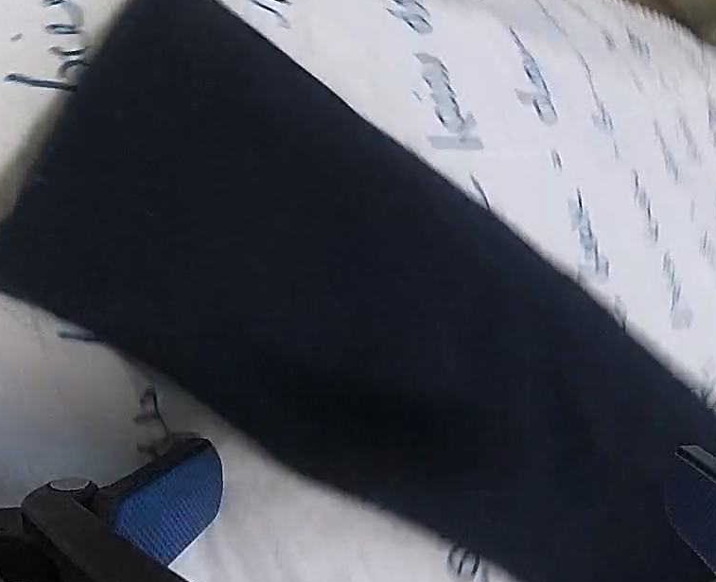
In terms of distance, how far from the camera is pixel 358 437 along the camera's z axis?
17.0cm

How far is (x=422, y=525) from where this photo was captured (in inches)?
6.89

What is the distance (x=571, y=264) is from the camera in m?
0.27

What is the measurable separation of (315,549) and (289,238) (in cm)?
7.4

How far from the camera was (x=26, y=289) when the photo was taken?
130 mm

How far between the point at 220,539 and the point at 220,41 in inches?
4.83

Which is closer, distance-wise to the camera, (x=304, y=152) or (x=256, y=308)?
(x=256, y=308)

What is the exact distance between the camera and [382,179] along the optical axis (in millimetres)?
196

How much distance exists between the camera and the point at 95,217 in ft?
0.47

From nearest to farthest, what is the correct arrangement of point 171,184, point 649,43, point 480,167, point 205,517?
point 205,517, point 171,184, point 480,167, point 649,43

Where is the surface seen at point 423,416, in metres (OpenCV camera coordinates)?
(0.016, 0.032, 0.179)

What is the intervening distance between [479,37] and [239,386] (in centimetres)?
18.9

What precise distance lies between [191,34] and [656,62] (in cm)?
37.2

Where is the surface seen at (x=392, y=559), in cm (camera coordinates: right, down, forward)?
(0.7, 6.7, 16.7)

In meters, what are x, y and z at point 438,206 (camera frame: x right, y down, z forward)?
(0.024, -0.025, 0.209)

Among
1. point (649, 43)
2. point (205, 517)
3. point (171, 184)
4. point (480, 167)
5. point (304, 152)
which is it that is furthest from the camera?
point (649, 43)

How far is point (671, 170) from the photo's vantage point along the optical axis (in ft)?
1.23

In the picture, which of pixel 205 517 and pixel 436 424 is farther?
pixel 436 424

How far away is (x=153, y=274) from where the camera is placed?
0.15 metres

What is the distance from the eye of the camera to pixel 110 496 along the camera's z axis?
10.2 cm

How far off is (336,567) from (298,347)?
5.2 cm

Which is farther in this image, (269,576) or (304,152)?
(304,152)
